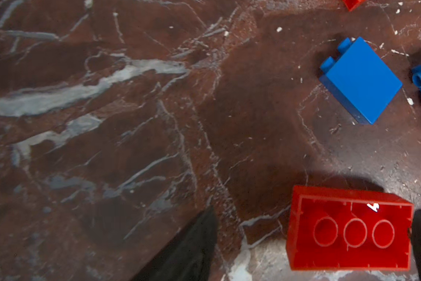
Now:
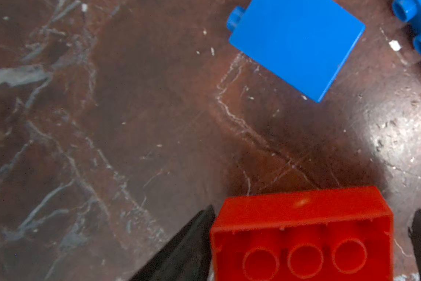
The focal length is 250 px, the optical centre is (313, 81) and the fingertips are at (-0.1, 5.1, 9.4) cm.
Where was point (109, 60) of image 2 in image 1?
[232, 70]
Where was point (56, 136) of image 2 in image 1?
[176, 116]
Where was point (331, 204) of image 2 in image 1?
[375, 193]
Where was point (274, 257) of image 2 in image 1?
[336, 226]
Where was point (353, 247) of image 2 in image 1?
[385, 228]
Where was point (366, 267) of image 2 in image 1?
[393, 245]
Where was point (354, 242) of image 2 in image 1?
[387, 223]
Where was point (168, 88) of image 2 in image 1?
[267, 98]
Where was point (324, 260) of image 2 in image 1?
[367, 234]
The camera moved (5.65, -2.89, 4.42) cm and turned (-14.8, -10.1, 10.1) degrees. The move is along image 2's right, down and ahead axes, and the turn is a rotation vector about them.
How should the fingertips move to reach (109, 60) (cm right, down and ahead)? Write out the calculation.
Same point in image 1: (232, 70)
Lens distortion: small
With the camera's turn undone = (232, 70) rotated by (14.8, 10.1, -10.1) degrees = (270, 16)
Shift in x = 270 - 109 = 161 px
Pixels from centre = 270 - 313 = -43 px
Depth = (focal length * move right - pixels from centre * move ahead) / shift = (250 * 5.65 - (-43) * 4.42) / 161 = (1412.5 - (-190.06)) / 161 = 1602.56 / 161 = 10.0 cm
Right of the camera = (x - centre x) * depth / focal length = (109 - 313) * 10.0 / 250 = -8.2 cm
Down from the camera = (y - centre y) * depth / focal length = (60 - 81) * 10.0 / 250 = -0.8 cm
From the fingertips = (right, down, depth) - fingertips = (-8.2, -0.8, 10.0) - (-0.1, 5.1, 9.4) = (-8.1, -5.9, 0.6) cm
Would the fingertips close on that exact spot? no
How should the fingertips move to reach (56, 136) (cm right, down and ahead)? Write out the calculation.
Same point in image 1: (176, 116)
Lens distortion: small
With the camera's turn undone = (176, 116) rotated by (14.8, 10.1, -10.1) degrees = (232, 69)
Shift in x = 232 - 56 = 176 px
Pixels from centre = 232 - 313 = -81 px
Depth = (focal length * move right - pixels from centre * move ahead) / shift = (250 * 5.65 - (-81) * 4.42) / 176 = (1412.5 - (-358.02)) / 176 = 1770.52 / 176 = 10.1 cm
Right of the camera: about -10.5 cm
Down from the camera: about 2.1 cm
From the fingertips = (right, down, depth) - fingertips = (-10.5, 2.1, 10.1) - (-0.1, 5.1, 9.4) = (-10.4, -3.0, 0.7) cm
Would the fingertips close on that exact spot? no
